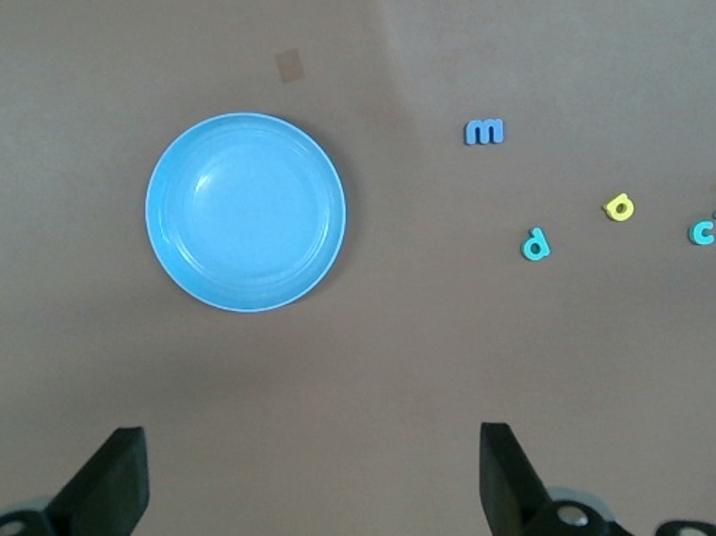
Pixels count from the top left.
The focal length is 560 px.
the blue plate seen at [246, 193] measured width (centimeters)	20
